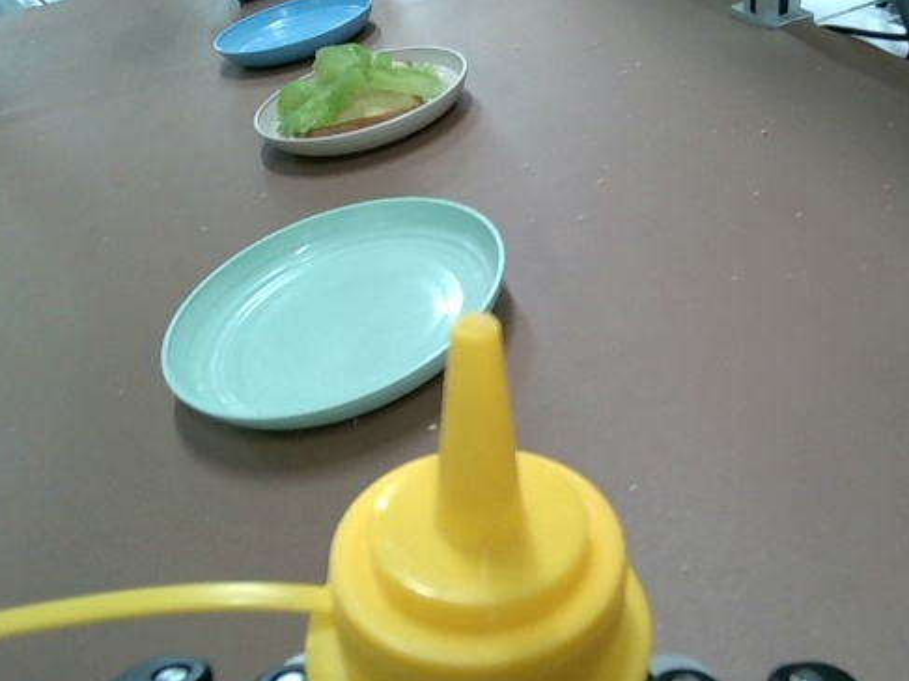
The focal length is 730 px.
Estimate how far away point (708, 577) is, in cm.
26.8
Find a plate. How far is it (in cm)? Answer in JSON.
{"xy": [321, 323], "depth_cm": 42.3}
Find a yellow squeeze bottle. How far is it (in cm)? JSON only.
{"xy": [480, 650], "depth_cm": 8.7}
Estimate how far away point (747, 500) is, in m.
0.289
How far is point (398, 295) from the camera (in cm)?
43.0
